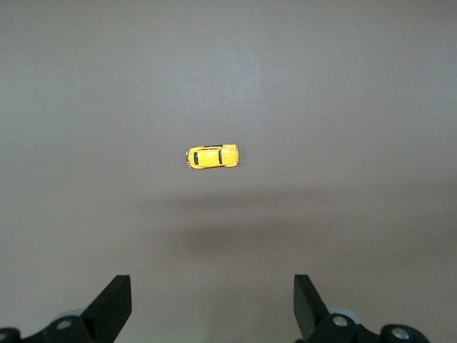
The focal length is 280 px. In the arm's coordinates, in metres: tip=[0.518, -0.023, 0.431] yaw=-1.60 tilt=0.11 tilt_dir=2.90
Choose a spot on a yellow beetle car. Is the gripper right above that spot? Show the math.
Yellow beetle car: pixel (224, 155)
Spot straight below the gripper: (230, 164)
Error right in the picture ≈ -0.012 m
Error up in the picture ≈ 0.021 m
Picture right, in the arm's axes = (cos(yaw), sin(yaw)) = (cos(-1.60), sin(-1.60)) = (-0.029, -1.000)
Picture up, in the arm's axes = (-sin(yaw), cos(yaw)) = (1.000, -0.029)
Move = error right × picture right + error up × picture up = -0.012 × (-0.029, -1.000) + 0.021 × (1.000, -0.029) = (0.021, 0.011) m
Goal = tip + move = (0.518, -0.023) + (0.021, 0.011) = (0.539, -0.012) m
Distance to move = √(0.021² + 0.011²) = 0.024 m
Lined up (within 0.02 m)? 0.024 ≥ 0.02, so no
